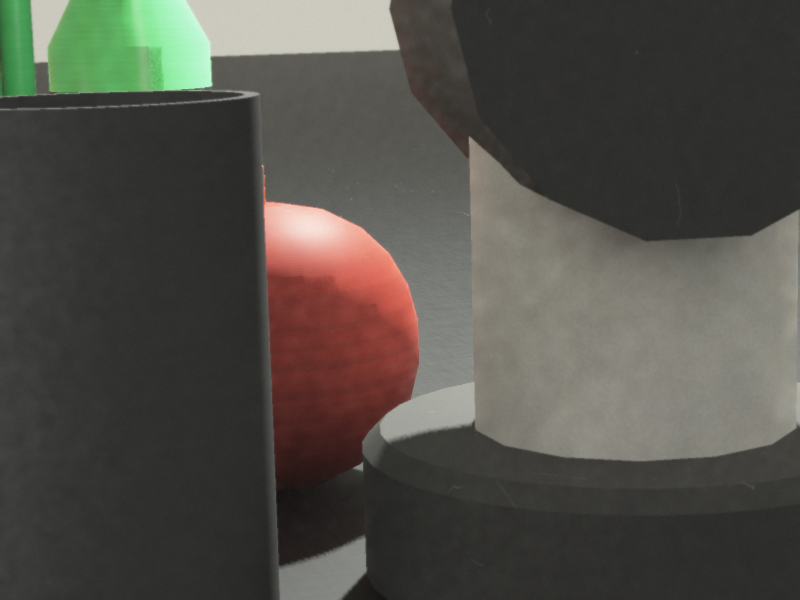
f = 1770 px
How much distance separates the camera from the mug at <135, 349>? around 33.1 centimeters
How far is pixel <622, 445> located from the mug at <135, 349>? around 9.8 centimeters
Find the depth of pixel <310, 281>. around 43.5 centimeters
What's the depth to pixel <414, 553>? around 35.5 centimeters
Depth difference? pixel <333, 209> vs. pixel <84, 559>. around 78.3 centimeters
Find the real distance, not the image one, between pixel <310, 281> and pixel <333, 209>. around 68.5 centimeters
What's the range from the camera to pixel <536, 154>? around 32.4 centimeters
